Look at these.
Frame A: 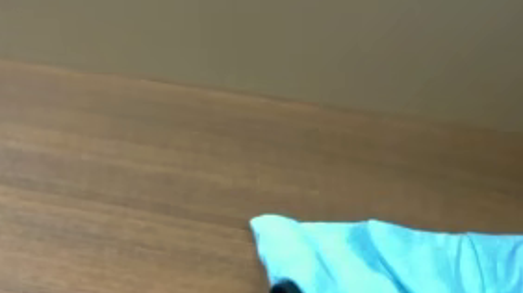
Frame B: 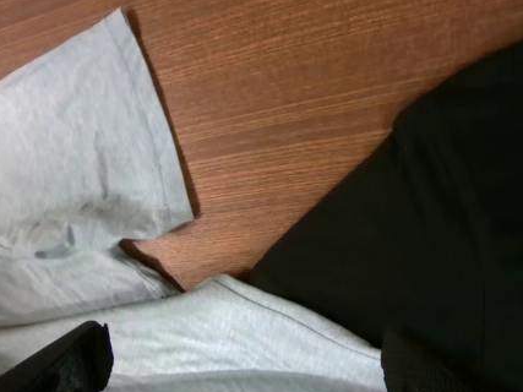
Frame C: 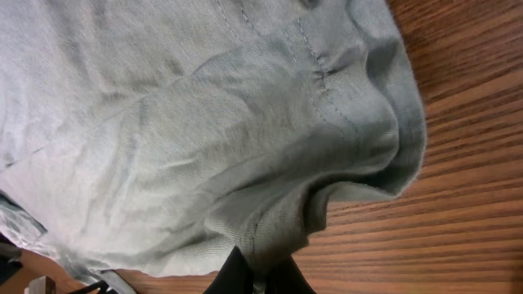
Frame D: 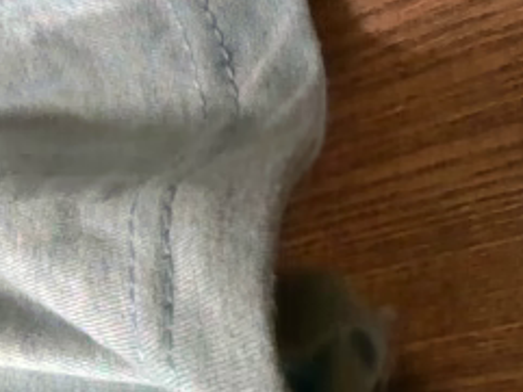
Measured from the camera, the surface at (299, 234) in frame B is 26.0 centimeters away.
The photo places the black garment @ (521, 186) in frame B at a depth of 22.8 centimeters.
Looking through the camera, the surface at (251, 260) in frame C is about 7.1 centimeters away.
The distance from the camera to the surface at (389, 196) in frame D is 11.5 centimeters.
